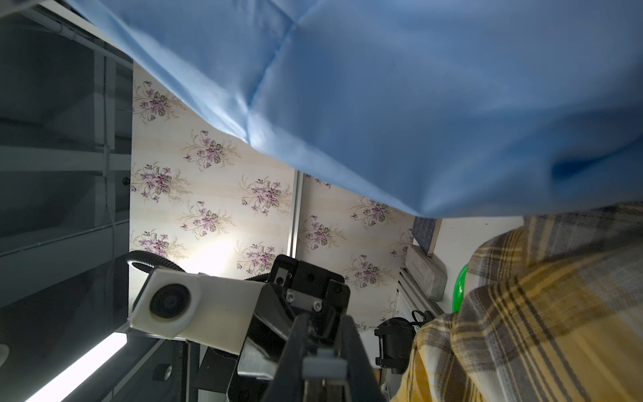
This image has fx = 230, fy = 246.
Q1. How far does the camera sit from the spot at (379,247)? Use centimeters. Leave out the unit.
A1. 78.2

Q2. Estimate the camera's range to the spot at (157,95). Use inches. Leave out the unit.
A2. 27.9

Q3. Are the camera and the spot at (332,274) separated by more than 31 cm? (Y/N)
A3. N

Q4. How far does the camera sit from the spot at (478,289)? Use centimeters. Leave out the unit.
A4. 19.8

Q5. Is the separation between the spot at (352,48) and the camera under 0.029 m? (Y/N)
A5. N

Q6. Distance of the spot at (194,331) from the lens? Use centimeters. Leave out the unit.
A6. 14.8

